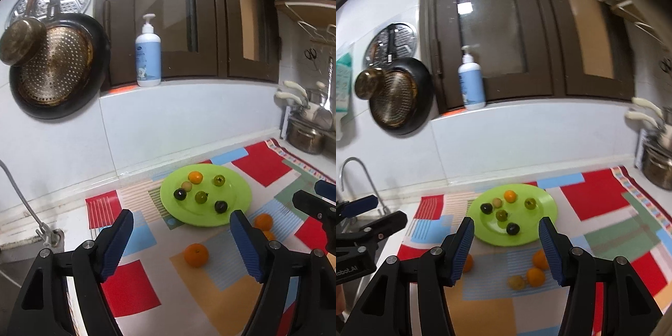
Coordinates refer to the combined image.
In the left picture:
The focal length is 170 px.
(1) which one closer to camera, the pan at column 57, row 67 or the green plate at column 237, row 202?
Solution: pan
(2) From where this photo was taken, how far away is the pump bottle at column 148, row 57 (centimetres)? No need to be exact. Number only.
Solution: 29
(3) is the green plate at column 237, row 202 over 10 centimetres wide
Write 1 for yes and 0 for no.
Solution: 1
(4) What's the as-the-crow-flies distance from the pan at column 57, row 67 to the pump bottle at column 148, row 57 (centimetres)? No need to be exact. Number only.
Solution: 19
